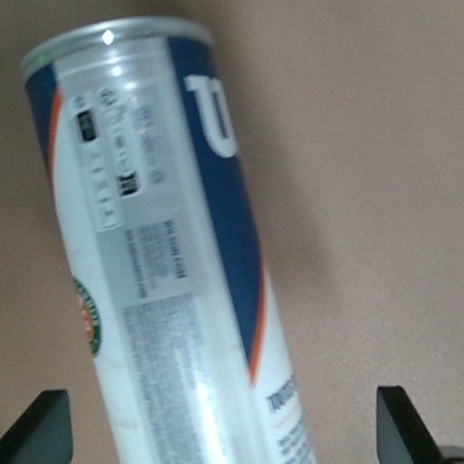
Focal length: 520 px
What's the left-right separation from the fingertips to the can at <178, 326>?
About 1.5cm left.
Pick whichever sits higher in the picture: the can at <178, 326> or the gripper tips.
The can at <178, 326> is higher in the picture.
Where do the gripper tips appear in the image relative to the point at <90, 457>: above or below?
In the image, the gripper tips are above the point at <90, 457>.
